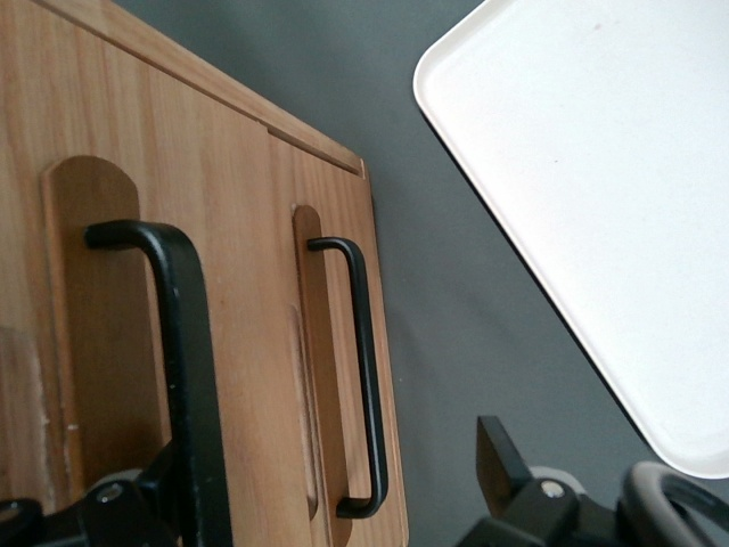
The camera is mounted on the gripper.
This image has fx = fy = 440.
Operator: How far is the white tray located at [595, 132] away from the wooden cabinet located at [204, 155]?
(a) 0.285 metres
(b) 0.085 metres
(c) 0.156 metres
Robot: a
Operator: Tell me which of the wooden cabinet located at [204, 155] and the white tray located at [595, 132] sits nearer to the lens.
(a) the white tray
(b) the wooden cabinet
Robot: b
